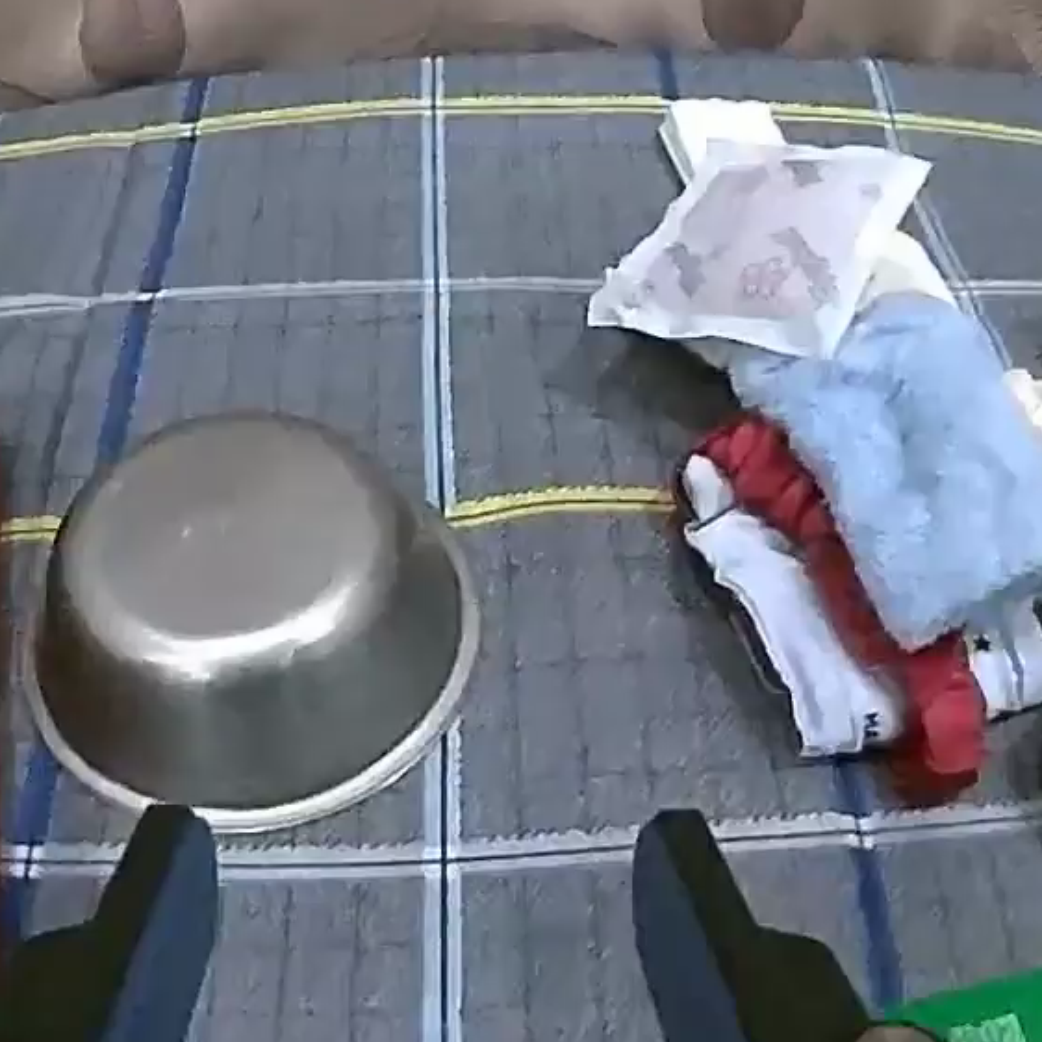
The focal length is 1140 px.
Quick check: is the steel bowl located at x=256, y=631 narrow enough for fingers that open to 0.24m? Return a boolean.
true
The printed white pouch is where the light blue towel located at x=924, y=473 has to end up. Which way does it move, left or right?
left
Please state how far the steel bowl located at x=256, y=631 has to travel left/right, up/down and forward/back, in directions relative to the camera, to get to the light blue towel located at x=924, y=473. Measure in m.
0.166m right; 0.038m up; 0.004m forward
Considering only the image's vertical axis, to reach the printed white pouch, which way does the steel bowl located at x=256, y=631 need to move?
up
